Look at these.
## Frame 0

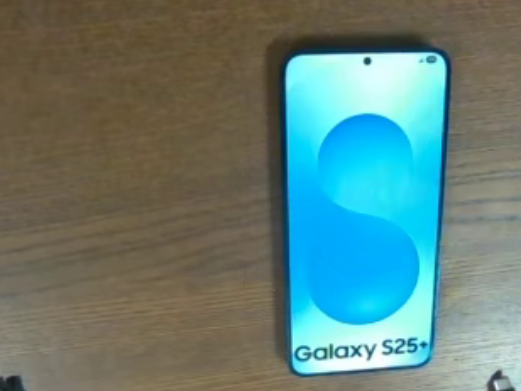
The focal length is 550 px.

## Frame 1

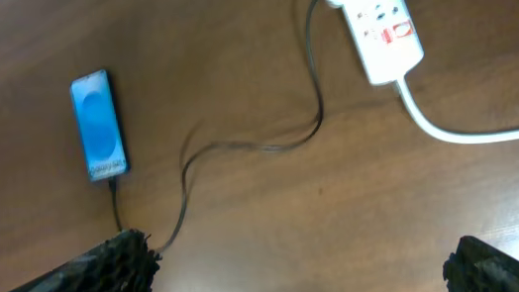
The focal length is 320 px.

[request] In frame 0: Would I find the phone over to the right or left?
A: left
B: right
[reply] B
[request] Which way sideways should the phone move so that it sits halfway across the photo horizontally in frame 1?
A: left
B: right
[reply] B
